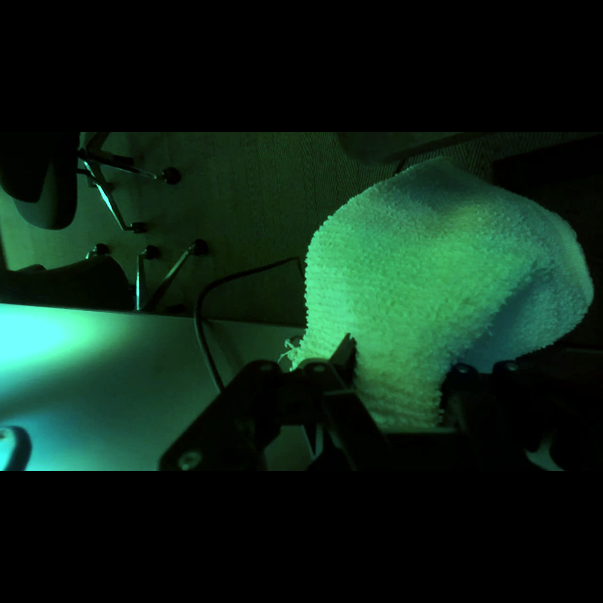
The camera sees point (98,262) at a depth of 1.26 m.
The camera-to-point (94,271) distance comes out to 1.23 m.
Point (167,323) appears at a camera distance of 0.47 m.
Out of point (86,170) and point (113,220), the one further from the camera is point (113,220).
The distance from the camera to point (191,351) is 0.45 m.
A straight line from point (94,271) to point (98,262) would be 0.05 m long.
